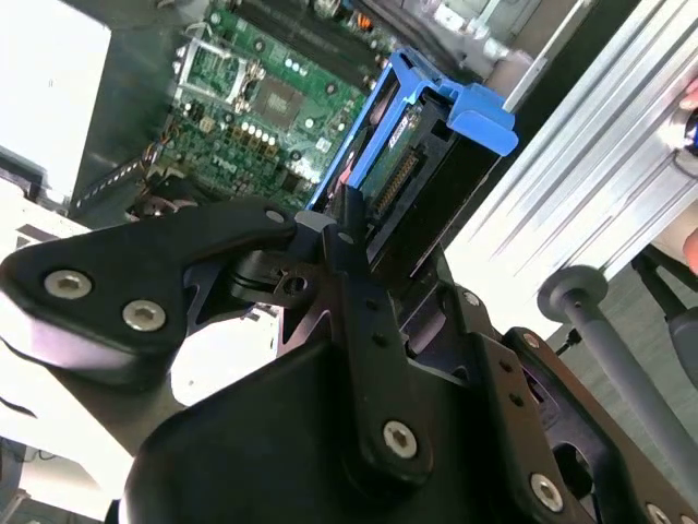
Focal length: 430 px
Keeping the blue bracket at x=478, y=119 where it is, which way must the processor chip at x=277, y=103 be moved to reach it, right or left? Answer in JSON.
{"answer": "right"}
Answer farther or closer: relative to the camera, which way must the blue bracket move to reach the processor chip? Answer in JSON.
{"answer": "farther"}
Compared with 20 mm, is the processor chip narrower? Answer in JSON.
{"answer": false}
